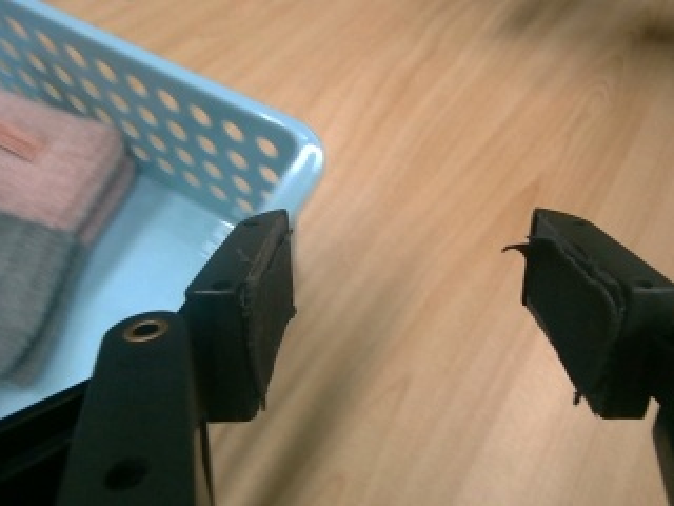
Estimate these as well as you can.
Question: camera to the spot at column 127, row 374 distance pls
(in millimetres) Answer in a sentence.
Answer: The range from the camera to the spot at column 127, row 374 is 66 mm.

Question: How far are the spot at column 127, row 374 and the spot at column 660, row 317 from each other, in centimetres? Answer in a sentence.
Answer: A string stretched from the spot at column 127, row 374 to the spot at column 660, row 317 would measure 8.2 cm.

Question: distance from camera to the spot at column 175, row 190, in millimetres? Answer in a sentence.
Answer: The spot at column 175, row 190 sits 239 mm from the camera.

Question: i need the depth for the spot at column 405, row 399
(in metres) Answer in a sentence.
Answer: In this image, the depth of the spot at column 405, row 399 is roughly 0.199 m.

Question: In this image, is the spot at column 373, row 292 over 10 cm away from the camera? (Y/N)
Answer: Y

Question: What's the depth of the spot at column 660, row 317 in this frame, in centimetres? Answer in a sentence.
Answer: The distance between the lens and the spot at column 660, row 317 is 7.0 cm.

